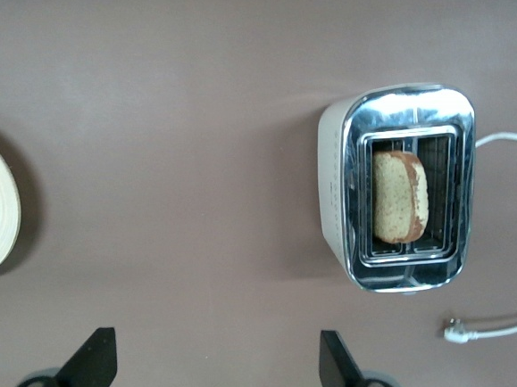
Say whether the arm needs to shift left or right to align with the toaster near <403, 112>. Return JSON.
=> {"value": "right"}
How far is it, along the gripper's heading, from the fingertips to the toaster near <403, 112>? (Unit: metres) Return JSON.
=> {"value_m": 0.232}
